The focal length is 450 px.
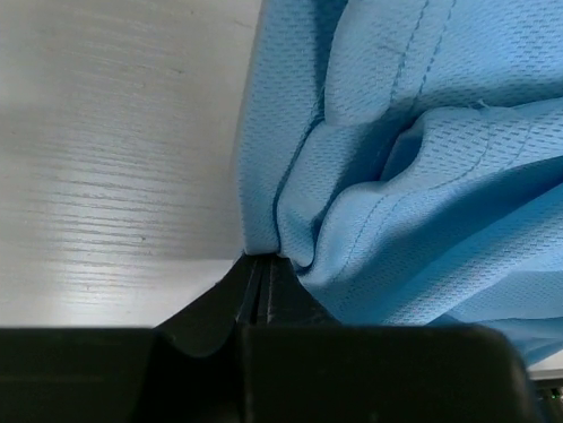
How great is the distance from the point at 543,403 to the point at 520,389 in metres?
0.645

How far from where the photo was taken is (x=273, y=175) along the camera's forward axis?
0.363 feet

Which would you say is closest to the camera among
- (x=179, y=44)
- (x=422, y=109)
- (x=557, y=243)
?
(x=179, y=44)

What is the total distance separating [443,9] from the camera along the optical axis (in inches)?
3.21

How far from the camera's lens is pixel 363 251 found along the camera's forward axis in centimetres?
13.9

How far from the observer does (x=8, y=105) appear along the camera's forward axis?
82 mm

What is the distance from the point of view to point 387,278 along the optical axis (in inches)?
5.73

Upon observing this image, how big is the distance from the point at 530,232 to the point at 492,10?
0.215 ft

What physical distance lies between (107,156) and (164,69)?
28mm

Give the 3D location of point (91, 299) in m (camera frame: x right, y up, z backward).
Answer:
(-0.068, -0.031, -0.158)

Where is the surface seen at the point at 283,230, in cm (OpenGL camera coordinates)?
(0.0, -0.5, -12.7)

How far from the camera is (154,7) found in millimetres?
70

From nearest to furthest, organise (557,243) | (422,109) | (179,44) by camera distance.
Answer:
(179,44), (422,109), (557,243)

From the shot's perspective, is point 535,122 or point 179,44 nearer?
point 179,44

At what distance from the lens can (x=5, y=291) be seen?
0.143 metres

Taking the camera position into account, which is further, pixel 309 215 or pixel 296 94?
pixel 309 215

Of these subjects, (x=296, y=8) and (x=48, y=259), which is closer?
(x=296, y=8)

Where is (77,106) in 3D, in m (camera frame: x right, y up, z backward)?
(-0.039, 0.020, -0.085)

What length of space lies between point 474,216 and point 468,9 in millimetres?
65

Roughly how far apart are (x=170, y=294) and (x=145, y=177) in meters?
0.071

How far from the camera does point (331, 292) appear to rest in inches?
6.07

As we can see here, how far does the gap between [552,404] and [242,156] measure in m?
0.614

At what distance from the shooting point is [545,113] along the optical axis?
100 millimetres
